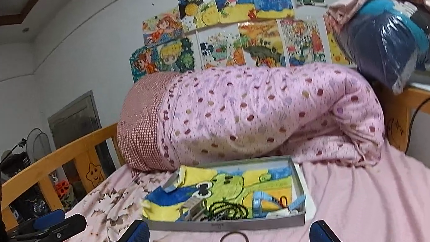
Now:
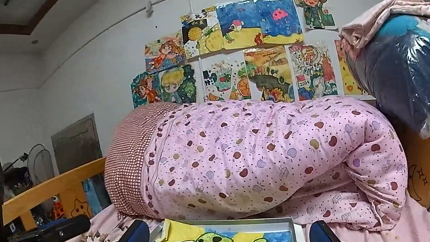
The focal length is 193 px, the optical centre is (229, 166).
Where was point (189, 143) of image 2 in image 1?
[200, 99]
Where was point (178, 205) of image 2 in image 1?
[192, 152]
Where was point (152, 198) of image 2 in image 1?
[168, 148]
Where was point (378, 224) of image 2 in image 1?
[362, 160]
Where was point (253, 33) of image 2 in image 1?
[246, 9]
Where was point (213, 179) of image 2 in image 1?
[225, 124]
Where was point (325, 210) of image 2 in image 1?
[317, 150]
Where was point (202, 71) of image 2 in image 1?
[199, 43]
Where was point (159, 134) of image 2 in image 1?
[171, 95]
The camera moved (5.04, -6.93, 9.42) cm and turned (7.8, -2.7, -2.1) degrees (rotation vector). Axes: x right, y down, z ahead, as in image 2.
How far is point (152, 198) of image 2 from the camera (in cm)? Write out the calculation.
Same point in image 1: (168, 148)
Lens distortion: too large to triangulate
Depth by eye ~ 49.9 cm
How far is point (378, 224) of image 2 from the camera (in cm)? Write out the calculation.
Same point in image 1: (362, 160)
Lens distortion: too large to triangulate
Depth by eye ~ 30.3 cm
